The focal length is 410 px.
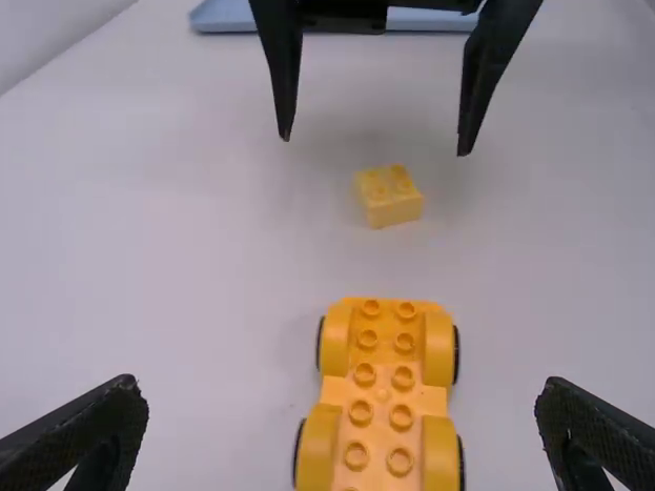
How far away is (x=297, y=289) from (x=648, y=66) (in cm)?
37.6

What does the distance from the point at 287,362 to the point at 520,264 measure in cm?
13.9

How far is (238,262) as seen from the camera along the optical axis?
249mm

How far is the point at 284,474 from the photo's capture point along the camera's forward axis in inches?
6.61

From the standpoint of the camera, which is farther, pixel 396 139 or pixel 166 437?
pixel 396 139

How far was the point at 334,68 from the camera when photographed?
407 millimetres

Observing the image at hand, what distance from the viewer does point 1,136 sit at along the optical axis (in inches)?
15.06

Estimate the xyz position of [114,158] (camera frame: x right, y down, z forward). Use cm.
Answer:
(-17.5, -7.1, 33.9)

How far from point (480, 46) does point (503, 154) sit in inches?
4.37

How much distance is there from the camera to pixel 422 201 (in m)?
0.247

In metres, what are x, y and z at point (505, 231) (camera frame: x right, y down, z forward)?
(0.107, -0.008, 0.244)

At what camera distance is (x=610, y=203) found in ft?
0.826

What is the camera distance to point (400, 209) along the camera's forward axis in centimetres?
24.7

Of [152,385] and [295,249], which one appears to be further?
[295,249]

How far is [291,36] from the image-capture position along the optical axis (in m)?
0.212

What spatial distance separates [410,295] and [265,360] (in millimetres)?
83

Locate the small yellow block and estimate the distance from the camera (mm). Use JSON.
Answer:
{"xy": [395, 215], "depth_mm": 250}
